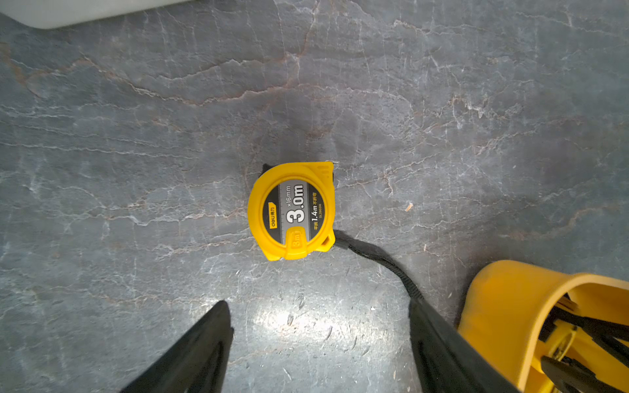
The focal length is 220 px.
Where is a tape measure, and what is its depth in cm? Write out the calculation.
Pixel: (291, 199)
Edge pixels: (247, 213), (334, 209)
Apparent size = sqrt((334 - 247)^2 + (213 - 209)^2) = 87 px
True size: about 5.6 cm
Distance from the camera = focal length * true size / apparent size = 220 * 5.6 / 87 = 14.2 cm
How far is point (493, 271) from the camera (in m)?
0.195
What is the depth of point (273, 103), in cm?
16.4
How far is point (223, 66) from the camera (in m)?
0.156
